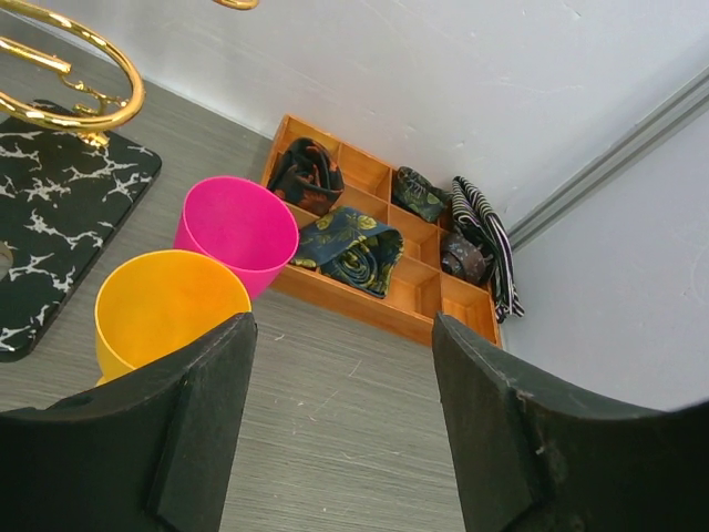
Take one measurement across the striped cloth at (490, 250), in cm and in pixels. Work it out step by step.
Physical size ≈ 23.8 cm
Endpoints: (457, 176), (519, 316)
Size in pixels = √((519 - 457)² + (316 - 176)²) = 153 px
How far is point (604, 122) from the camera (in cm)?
60.4
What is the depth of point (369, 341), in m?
0.52
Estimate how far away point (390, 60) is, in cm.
56.3
